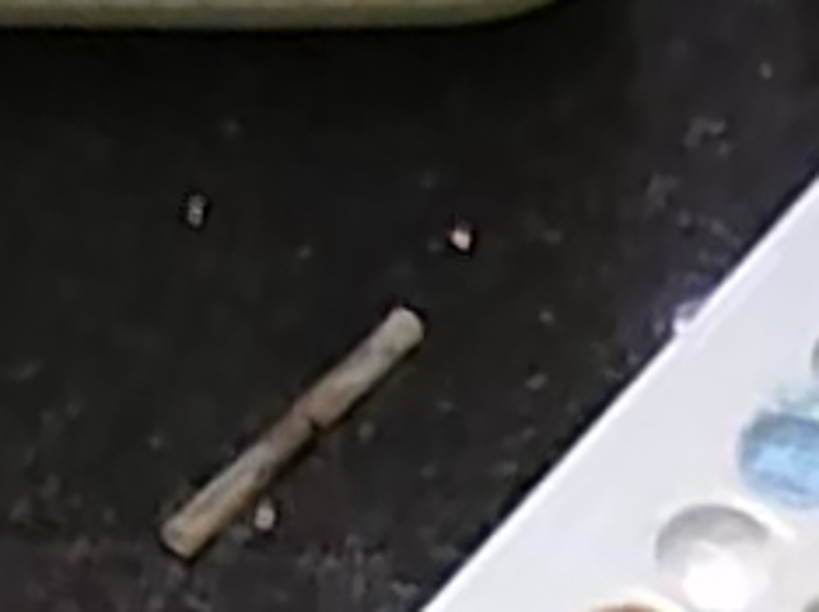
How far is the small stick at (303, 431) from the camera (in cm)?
20.6
